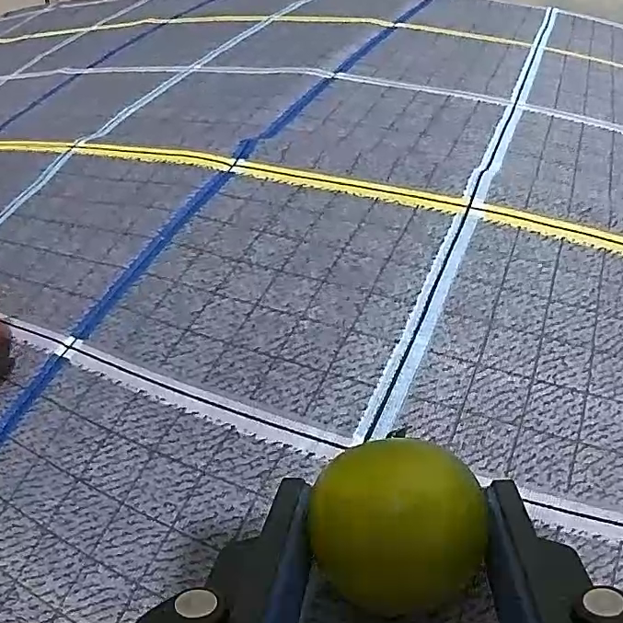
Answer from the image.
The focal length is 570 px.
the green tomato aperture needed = 3.4 centimeters
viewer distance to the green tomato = 9.8 centimeters
